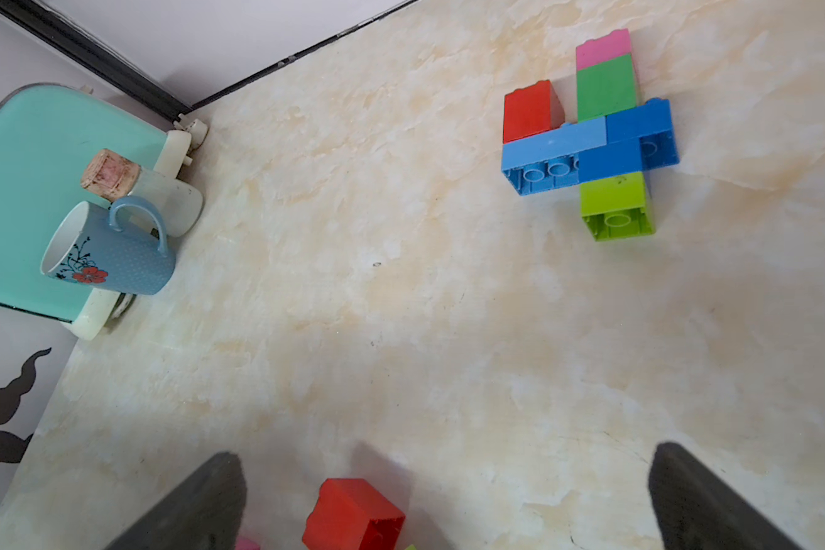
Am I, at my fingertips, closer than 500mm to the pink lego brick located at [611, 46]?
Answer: Yes
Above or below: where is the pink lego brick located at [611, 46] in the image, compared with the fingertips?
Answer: Above
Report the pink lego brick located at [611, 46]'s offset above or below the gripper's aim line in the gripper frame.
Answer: 67mm up
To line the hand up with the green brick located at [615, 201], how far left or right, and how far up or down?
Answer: 84mm right and 5mm up
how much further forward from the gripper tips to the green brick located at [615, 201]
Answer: 138mm
